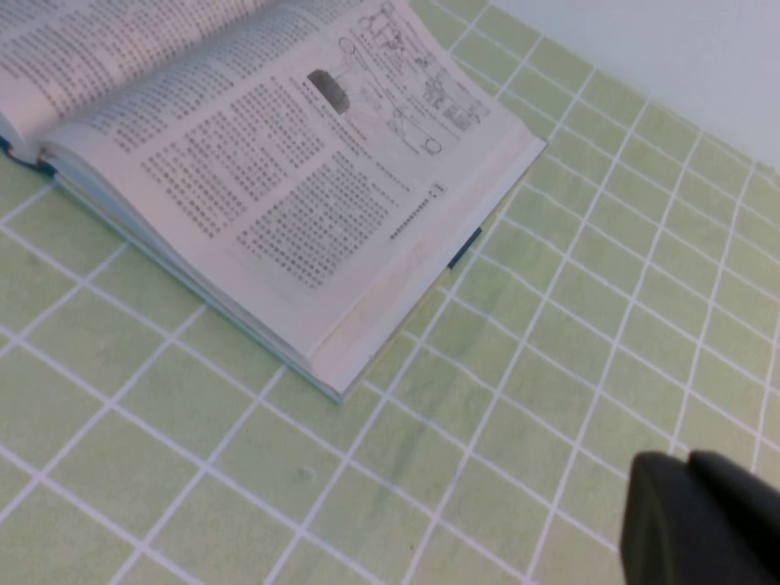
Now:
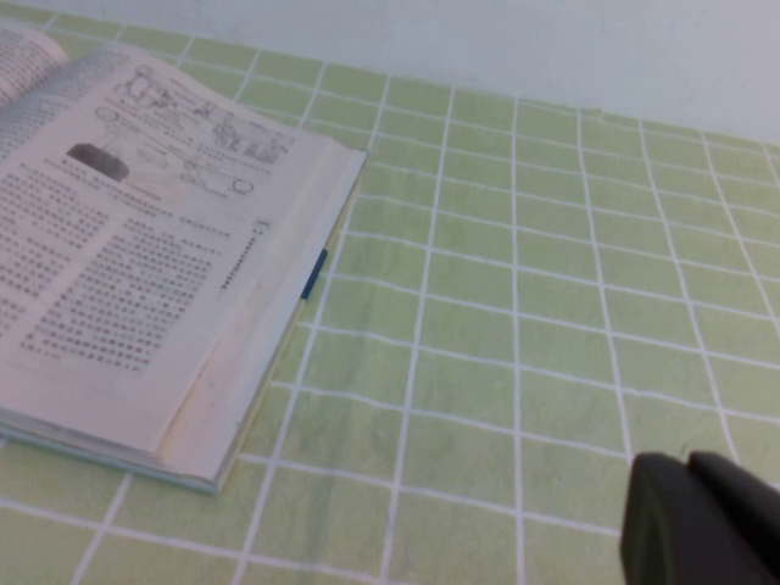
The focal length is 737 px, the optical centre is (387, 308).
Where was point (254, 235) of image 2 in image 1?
[428, 197]
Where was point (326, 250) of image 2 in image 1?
[480, 229]
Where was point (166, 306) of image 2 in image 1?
[345, 240]
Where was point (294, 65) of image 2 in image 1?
[513, 29]
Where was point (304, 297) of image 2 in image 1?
[449, 267]
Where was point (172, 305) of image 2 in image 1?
[350, 240]
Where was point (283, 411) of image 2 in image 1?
[405, 358]
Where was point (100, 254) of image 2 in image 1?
[309, 177]
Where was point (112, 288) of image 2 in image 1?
[311, 211]
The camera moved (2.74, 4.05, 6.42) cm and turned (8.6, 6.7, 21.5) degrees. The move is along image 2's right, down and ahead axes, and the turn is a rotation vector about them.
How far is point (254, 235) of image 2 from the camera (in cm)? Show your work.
Match in image 1: (428, 197)
Lens distortion: small
Corrected for the turn = (428, 197) rotated by (-8.6, -6.7, -21.5) degrees = (321, 315)
Parallax in y = 315 − 235 = 80 px
Pixels from centre = 315 − 308 = 7 px
Depth = (focal length × move down − pixels from centre × move ahead) / parallax = (737 × 4.05 − 7 × 6.42) / 80 = (2984.85 − 44.94) / 80 = 2939.91 / 80 = 36.7 cm
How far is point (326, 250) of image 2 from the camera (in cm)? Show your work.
Match in image 1: (480, 229)
Lens distortion: small
Corrected for the turn = (480, 229) rotated by (-8.6, -6.7, -21.5) degrees = (380, 325)
Parallax in y = 325 − 250 = 75 px
Pixels from centre = 325 − 308 = 17 px
Depth = (focal length × move down − pixels from centre × move ahead) / parallax = (737 × 4.05 − 17 × 6.42) / 75 = (2984.85 − 109.14) / 75 = 2875.71 / 75 = 38.3 cm
